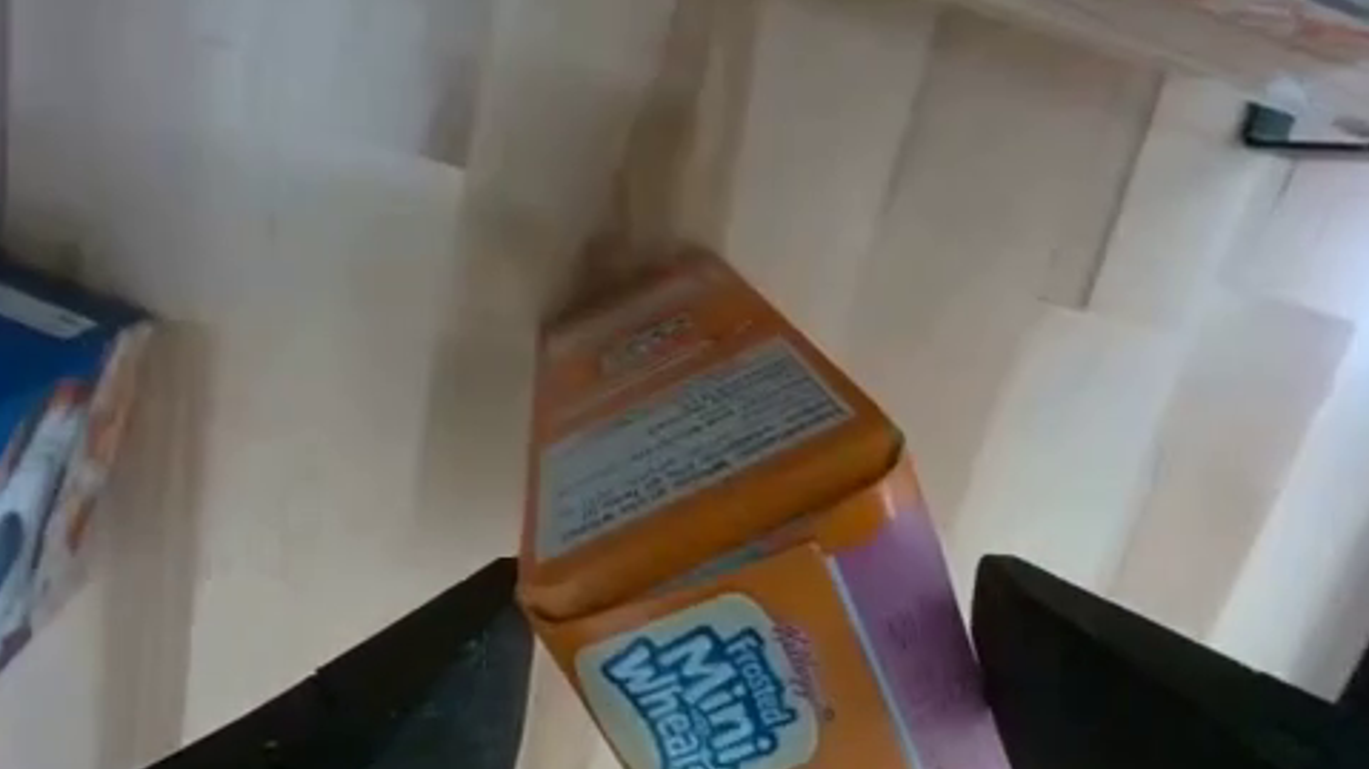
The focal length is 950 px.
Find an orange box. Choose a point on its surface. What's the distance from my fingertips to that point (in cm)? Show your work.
Where the fingertips would meet: pixel (779, 612), depth ~ 10.9 cm
Orange box: pixel (735, 587), depth ~ 9.1 cm
Ahead = object depth - fingertip depth = 9.1 - 10.9 = -1.8 cm
Right of the fingertips ~ -0.6 cm
Down from the fingertips ~ -0.5 cm
Total distance = sqrt(ahead**2 + right**2 + down**2) = sqrt((-1.8)**2 + (-0.6)**2 + (-0.5)**2) = 2.0 cm
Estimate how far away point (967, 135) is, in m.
0.209
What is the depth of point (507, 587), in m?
0.099
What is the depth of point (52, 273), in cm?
18.9
